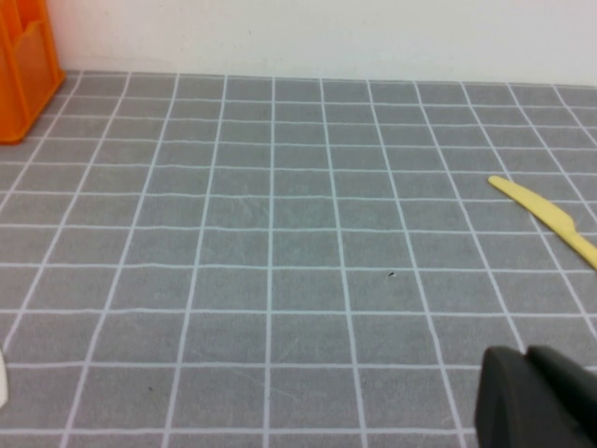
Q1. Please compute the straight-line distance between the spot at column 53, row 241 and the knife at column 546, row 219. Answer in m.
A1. 0.349 metres

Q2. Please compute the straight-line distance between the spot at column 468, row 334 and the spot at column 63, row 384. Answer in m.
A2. 0.227 metres

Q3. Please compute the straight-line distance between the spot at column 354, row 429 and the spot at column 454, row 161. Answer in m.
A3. 0.269 metres

